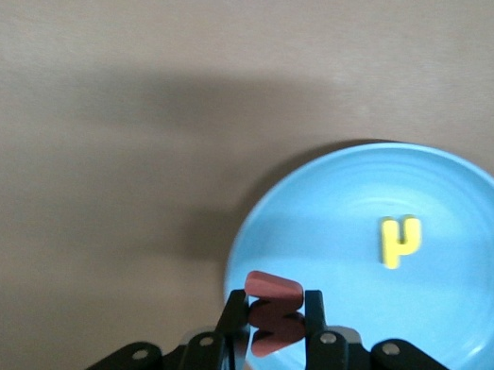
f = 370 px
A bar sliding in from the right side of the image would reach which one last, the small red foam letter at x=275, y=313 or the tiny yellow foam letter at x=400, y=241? the small red foam letter
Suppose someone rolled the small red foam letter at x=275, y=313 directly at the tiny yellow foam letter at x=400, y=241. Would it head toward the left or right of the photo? right
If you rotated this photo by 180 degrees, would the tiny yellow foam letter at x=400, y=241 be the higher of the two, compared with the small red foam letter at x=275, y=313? no
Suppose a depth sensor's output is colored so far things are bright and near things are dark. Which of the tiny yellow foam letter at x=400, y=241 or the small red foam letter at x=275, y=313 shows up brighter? the tiny yellow foam letter
